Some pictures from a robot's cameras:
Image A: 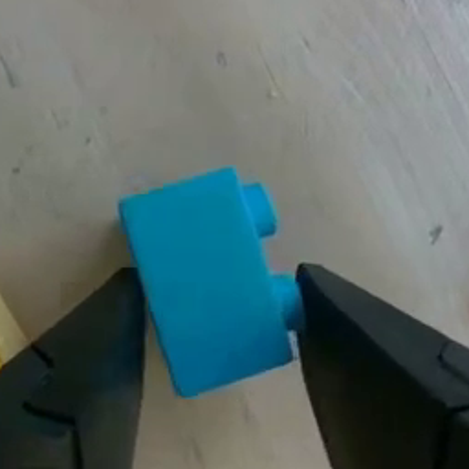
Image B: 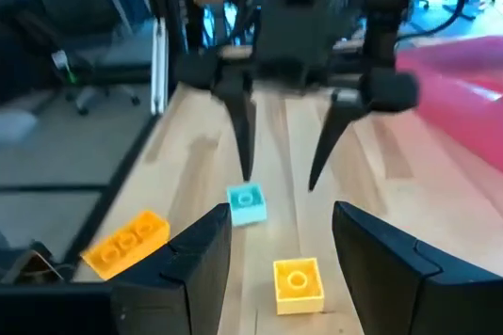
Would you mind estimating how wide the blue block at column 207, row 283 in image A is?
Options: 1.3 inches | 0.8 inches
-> 0.8 inches
